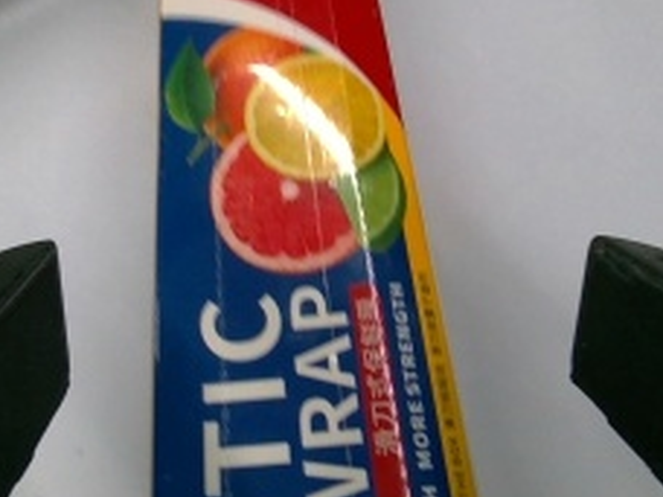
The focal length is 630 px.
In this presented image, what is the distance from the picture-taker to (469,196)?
0.634 ft

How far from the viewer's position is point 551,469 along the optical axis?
163 millimetres

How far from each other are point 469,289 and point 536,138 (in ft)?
0.190

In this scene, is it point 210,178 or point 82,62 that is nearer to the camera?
point 210,178

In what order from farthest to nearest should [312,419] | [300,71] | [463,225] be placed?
1. [463,225]
2. [300,71]
3. [312,419]

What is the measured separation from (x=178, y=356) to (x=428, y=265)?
0.048 metres

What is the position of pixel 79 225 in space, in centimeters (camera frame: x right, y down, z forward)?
(-7.3, -0.7, 17.8)

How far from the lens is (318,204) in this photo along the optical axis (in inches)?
4.81

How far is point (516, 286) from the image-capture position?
0.182 meters

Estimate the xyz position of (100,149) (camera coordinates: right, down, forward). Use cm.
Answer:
(-7.2, -3.1, 18.9)

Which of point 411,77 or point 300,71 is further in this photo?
point 411,77

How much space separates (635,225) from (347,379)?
124 mm

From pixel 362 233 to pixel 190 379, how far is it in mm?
41

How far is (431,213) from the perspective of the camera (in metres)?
0.190

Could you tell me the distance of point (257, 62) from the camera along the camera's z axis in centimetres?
13.5

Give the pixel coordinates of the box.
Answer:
[292,170]

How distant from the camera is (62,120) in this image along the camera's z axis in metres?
0.192

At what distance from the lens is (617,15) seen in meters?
0.230
